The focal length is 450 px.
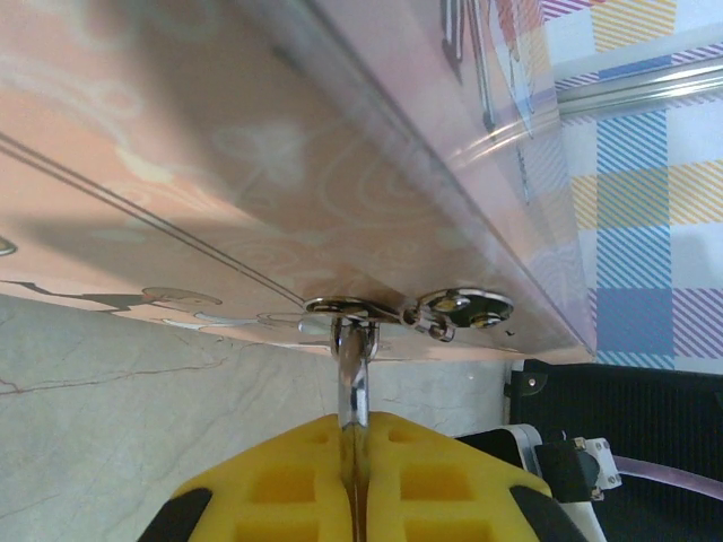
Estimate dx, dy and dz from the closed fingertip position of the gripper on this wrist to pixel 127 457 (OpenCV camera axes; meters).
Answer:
(-0.066, 0.018, 0.032)

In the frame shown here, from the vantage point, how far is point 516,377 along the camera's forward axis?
455mm

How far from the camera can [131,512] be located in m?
0.126

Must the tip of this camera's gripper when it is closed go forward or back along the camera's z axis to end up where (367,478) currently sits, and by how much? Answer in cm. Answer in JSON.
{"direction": "back", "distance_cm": 2.7}

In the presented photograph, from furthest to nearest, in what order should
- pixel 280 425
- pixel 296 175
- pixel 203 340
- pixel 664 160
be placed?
1. pixel 664 160
2. pixel 280 425
3. pixel 203 340
4. pixel 296 175

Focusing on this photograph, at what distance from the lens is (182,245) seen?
0.069 m

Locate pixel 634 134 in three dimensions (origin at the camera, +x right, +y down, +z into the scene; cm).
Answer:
(42.0, -20.7, 66.0)

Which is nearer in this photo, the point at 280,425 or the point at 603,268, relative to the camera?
the point at 280,425

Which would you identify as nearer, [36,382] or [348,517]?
[348,517]

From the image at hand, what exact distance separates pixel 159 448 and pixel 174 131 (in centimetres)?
12.1

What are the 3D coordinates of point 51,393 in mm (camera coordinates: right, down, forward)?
(-75, 30, 109)

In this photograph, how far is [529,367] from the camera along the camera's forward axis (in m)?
0.455

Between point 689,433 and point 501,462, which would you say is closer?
point 501,462

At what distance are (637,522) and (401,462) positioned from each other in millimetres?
428

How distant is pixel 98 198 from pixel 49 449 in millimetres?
87

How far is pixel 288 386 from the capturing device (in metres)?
0.183

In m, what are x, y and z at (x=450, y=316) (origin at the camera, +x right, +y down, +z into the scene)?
(0.019, 0.009, 0.088)

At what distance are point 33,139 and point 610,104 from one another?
0.784m

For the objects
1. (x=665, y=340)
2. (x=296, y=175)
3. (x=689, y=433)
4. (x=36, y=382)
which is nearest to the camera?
(x=296, y=175)

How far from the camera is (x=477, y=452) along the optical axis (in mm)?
73

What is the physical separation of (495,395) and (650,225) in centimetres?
37.4

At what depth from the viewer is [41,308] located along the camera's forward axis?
10.7 centimetres

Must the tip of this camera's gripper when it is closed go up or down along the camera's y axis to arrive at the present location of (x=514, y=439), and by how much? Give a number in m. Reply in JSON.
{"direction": "down", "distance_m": 0.036}

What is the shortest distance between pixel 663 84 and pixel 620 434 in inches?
20.31

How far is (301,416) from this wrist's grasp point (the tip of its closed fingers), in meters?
0.104

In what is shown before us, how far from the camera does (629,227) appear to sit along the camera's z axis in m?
0.630

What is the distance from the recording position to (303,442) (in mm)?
77
